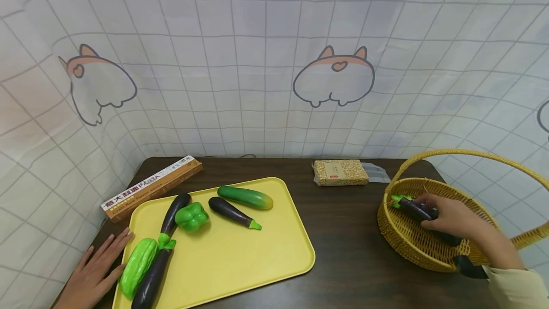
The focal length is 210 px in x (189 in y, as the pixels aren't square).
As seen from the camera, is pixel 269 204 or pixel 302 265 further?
pixel 269 204

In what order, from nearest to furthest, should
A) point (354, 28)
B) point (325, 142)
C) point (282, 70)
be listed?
1. point (354, 28)
2. point (282, 70)
3. point (325, 142)

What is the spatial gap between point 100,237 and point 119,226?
0.144 feet

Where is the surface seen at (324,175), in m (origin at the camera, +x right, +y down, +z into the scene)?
(0.151, 0.071, 0.658)

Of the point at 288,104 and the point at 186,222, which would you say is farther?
the point at 288,104

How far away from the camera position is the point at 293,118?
65.7cm

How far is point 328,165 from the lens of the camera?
0.691 meters

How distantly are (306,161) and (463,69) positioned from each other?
1.659ft

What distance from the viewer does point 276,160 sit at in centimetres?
79.1

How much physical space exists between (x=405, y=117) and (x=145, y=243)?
0.783 m

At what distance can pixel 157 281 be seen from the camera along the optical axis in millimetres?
447

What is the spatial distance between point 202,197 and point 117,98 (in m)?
0.372

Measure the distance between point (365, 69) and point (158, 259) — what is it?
27.40 inches

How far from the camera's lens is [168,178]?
644 mm

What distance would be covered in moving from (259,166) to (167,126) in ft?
1.061

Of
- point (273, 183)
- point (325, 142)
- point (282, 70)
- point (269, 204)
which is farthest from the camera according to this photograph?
point (325, 142)

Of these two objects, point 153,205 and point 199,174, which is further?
point 199,174

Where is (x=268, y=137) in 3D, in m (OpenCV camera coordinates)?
(-0.022, -0.064, 0.721)

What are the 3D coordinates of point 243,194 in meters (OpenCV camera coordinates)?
(-0.092, 0.128, 0.615)

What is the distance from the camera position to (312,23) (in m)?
0.450

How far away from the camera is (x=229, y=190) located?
0.626 m

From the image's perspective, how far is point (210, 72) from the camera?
0.528 m

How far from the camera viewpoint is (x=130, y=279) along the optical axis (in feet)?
1.431
